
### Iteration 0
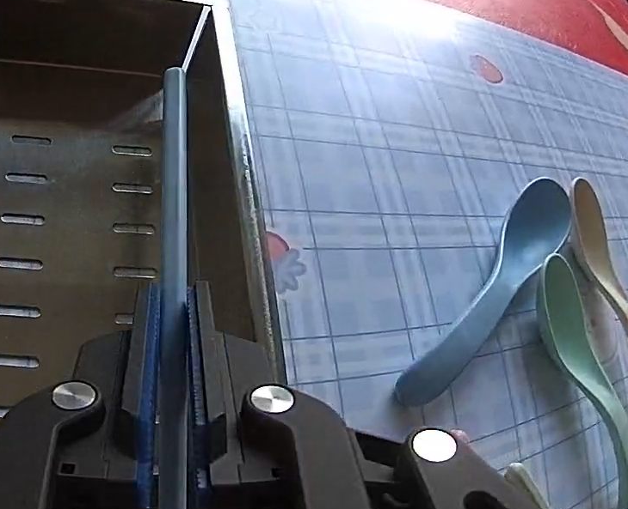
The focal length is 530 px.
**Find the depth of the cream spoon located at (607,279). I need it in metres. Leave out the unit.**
0.267


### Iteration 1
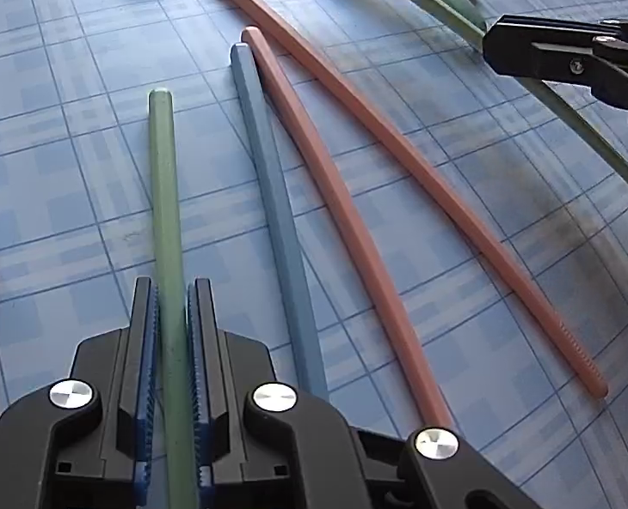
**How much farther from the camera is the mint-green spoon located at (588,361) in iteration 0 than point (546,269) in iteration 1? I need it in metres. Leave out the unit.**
0.067

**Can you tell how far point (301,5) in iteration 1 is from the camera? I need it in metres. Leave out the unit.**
0.210


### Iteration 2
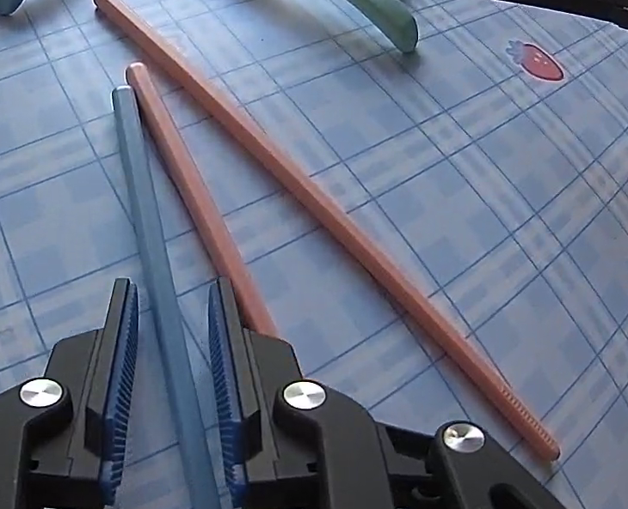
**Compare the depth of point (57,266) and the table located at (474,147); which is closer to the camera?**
point (57,266)

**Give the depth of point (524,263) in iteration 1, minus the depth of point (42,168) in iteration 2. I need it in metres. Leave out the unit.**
0.026

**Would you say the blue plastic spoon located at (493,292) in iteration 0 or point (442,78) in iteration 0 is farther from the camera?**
point (442,78) in iteration 0

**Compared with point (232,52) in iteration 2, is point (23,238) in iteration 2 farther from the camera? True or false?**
false

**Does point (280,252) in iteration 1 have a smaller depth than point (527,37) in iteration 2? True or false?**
true

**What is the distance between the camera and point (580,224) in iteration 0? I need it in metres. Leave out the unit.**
0.270

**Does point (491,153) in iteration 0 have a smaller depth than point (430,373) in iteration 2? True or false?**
false

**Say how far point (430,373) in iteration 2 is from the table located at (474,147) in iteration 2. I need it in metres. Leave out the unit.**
0.084

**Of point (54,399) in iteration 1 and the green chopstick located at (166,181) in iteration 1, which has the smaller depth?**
point (54,399) in iteration 1

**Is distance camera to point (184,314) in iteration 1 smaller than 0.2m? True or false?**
true

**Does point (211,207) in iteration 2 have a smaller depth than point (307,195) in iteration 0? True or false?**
true

